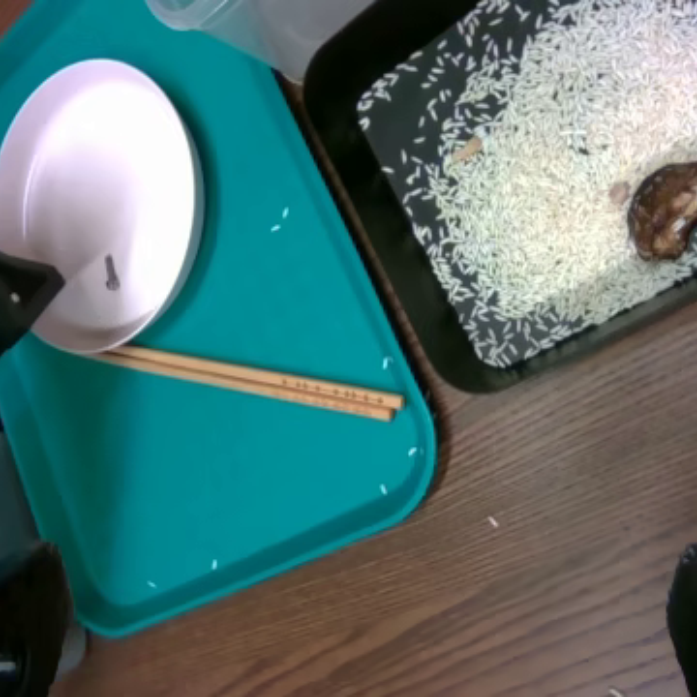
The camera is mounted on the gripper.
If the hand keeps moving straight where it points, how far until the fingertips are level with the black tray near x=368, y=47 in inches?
Approx. 10.8 inches.
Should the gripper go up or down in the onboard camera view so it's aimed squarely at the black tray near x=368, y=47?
Up.
